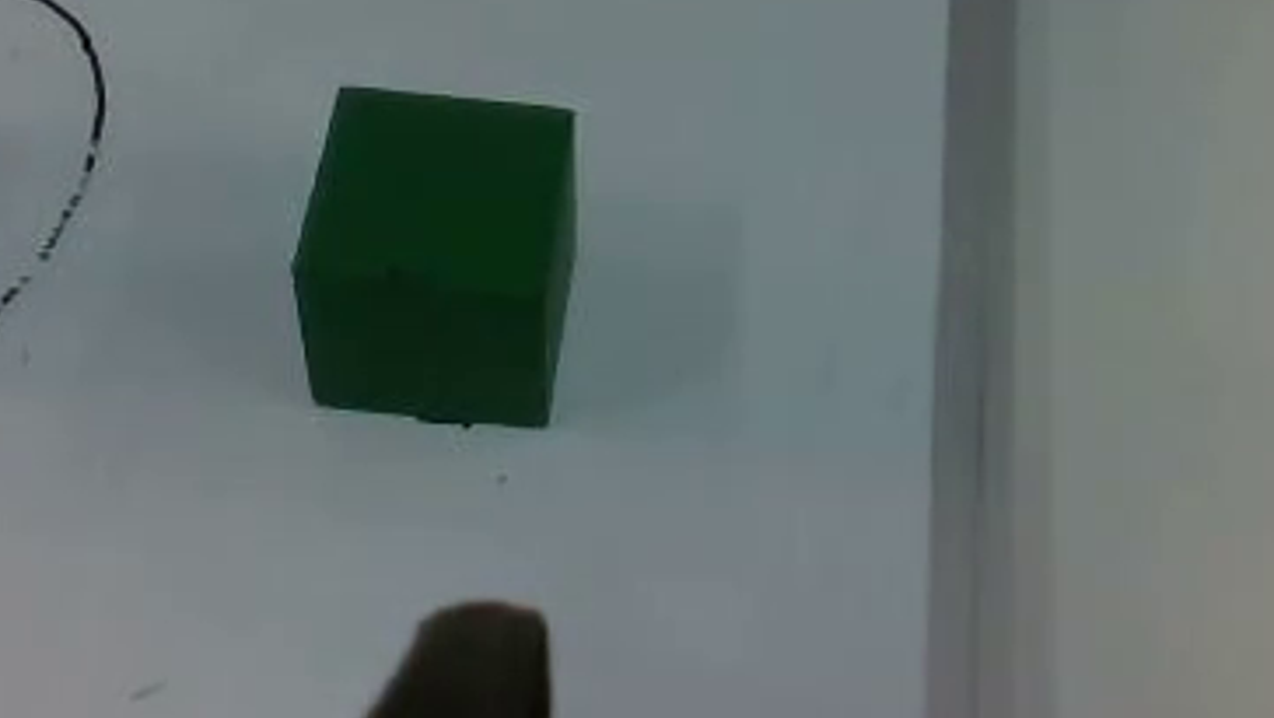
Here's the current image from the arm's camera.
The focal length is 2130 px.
**Question:** How far should the jaws open to grab the green cube?
**Answer:** Just about 5.2 cm.

